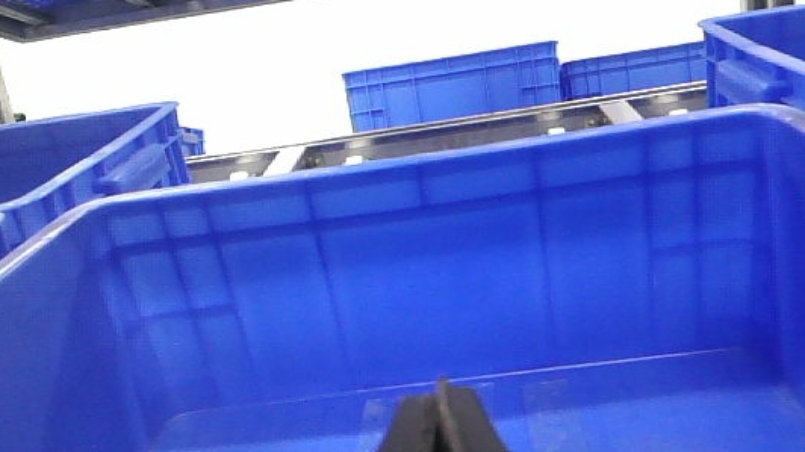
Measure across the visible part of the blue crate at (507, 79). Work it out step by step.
Actual span ≈ 40.3 cm
Edge pixels: (349, 103), (558, 70)
Span in the image = √((558 - 349)² + (103 - 70)²) = 212 px
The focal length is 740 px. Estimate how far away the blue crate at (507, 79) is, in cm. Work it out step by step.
Depth = focal length × actual span / span in the image = 740 × 40.3 / 212 = 140.7 cm
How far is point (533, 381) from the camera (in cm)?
48.4
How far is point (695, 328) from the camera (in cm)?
47.6
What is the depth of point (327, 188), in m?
0.446
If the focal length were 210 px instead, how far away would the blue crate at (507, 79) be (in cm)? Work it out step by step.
Depth = focal length × actual span / span in the image = 210 × 40.3 / 212 = 39.9 cm
